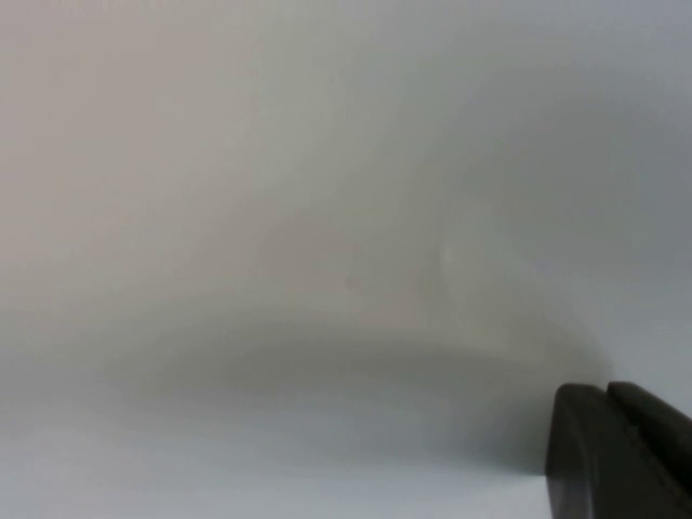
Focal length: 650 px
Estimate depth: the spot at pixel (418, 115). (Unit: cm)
11.6cm

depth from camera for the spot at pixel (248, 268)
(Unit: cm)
11.1cm

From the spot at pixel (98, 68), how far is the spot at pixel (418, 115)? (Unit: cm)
5.4cm

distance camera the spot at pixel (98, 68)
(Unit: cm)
10.7cm

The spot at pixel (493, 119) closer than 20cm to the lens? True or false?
true

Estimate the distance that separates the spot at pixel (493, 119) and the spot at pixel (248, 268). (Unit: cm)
5.1cm

